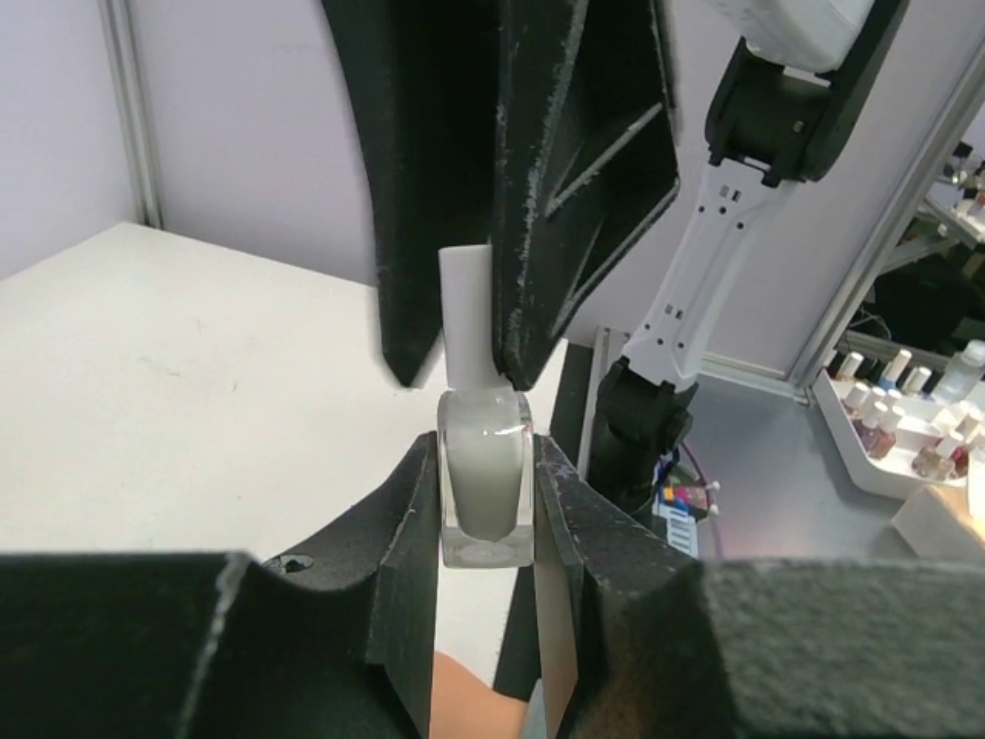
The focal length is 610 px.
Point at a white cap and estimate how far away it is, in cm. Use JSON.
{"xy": [467, 265], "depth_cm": 12.0}
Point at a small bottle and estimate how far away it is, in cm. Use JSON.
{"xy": [931, 462], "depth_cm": 72.2}
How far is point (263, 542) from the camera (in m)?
0.510
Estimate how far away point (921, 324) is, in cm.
254.5
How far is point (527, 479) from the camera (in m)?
0.129
